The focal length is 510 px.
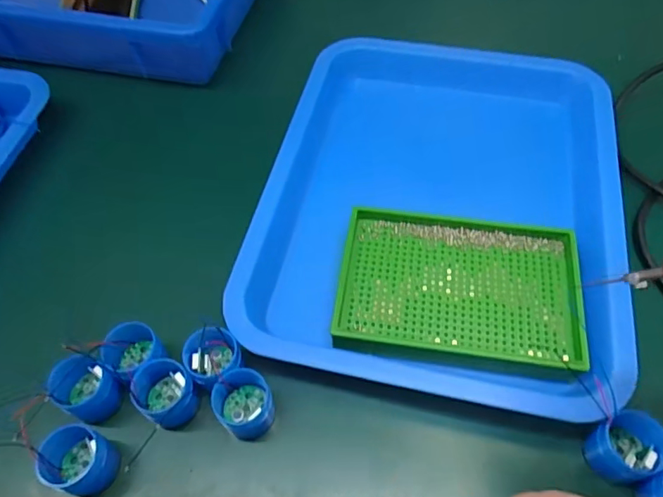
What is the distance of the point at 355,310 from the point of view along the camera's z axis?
299 millimetres

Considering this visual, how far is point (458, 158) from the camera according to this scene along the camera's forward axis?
41.2cm

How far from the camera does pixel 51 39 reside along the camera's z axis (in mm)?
442

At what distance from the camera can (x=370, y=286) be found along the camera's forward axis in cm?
30.8

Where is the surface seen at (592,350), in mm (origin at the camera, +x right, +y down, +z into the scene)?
(139, 55, 273)

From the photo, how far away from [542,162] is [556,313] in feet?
0.485

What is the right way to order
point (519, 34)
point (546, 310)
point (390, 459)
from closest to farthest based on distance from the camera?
point (390, 459) < point (546, 310) < point (519, 34)

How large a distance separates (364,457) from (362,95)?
278mm

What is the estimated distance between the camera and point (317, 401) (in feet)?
0.922

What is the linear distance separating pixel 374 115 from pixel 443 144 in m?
0.061

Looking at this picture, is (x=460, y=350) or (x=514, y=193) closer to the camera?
(x=460, y=350)

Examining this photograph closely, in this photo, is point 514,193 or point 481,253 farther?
point 514,193

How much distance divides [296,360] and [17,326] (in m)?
0.232

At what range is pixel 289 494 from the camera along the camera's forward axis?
0.259 m

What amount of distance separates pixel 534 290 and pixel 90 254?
0.348 meters

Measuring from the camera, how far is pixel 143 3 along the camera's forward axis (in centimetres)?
50.6

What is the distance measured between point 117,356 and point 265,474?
106 millimetres

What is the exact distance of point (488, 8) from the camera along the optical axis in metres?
0.626

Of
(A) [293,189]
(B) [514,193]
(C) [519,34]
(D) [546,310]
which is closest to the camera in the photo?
(D) [546,310]

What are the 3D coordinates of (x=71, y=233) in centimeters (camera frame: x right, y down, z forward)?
(-21.4, -1.2, 42.0)

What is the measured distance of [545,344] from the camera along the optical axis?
11.11 inches

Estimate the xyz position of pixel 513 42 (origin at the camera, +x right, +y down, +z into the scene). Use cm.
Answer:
(22.8, -25.8, 64.0)

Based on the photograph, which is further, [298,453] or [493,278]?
[493,278]
